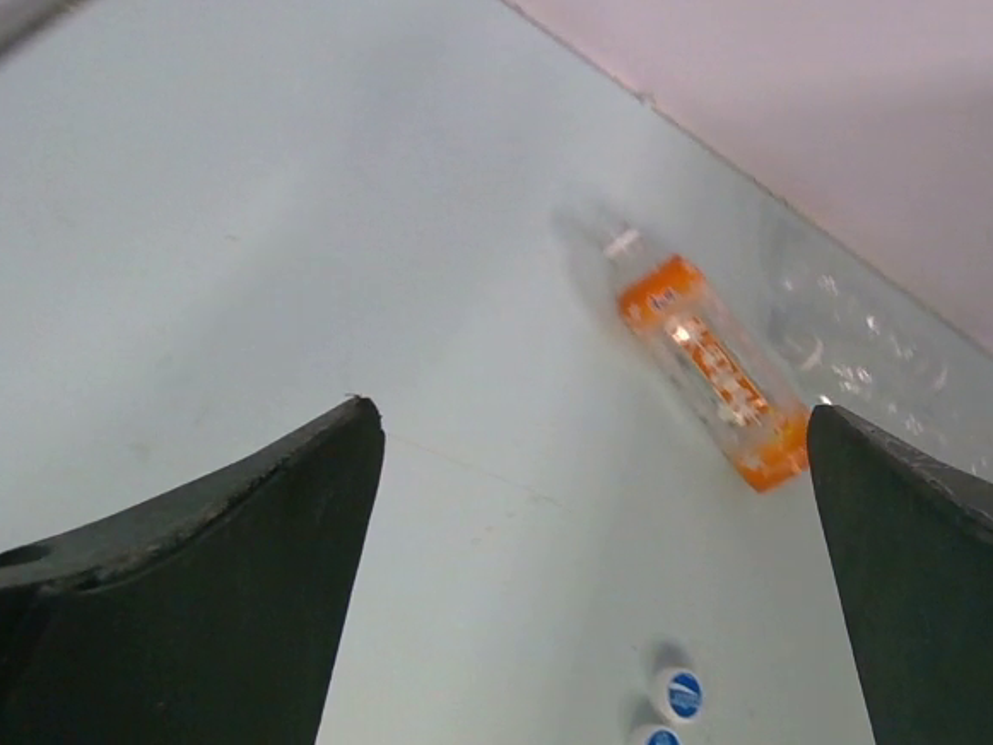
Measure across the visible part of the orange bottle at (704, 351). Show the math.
Physical span ≈ 6.0 cm
Endpoints: (672, 376), (740, 325)
Span in the image = √((740 - 672)² + (376 - 325)²) = 85 px
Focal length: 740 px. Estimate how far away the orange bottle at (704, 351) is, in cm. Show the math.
Depth = focal length × physical span / span in the image = 740 × 6.0 / 85 = 52.2 cm
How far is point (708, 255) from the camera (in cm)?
62.7
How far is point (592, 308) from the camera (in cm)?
53.1
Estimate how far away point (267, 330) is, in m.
0.40
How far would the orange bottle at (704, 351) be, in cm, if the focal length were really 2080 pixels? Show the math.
Depth = focal length × physical span / span in the image = 2080 × 6.0 / 85 = 146.8 cm
